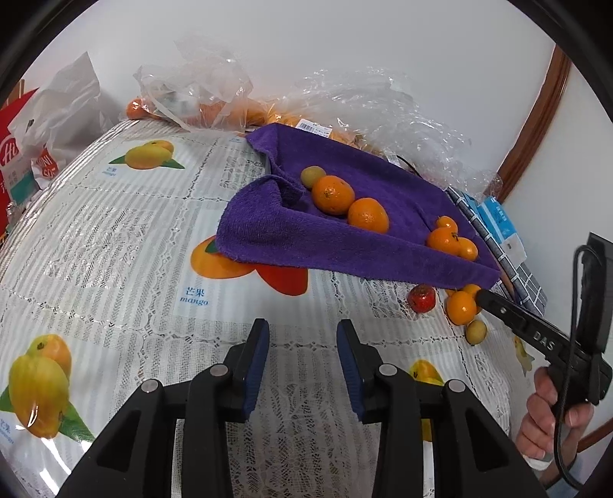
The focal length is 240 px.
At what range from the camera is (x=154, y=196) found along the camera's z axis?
163mm

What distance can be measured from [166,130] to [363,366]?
13.41 inches

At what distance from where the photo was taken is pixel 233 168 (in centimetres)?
22.8

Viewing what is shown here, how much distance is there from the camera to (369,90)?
1.186ft

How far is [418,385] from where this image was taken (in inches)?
2.83

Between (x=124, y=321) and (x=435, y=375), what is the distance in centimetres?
21.0

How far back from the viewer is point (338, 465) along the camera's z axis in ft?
0.281

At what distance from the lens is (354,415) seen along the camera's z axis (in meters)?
0.109

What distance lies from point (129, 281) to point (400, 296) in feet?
0.671

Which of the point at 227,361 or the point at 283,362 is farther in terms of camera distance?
the point at 283,362

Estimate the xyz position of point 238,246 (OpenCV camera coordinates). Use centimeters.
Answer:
(-4.1, -1.2, 14.7)

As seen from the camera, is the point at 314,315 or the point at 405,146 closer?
the point at 314,315

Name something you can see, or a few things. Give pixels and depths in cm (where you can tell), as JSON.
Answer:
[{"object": "small greenish fruit", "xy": [312, 176], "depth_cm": 22.3}, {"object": "white bag", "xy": [57, 115]}]

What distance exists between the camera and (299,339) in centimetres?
13.3

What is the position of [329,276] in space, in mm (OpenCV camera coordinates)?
(20, 8, 176)

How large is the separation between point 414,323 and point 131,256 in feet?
0.708

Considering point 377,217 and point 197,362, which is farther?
point 377,217

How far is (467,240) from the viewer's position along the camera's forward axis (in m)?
0.259
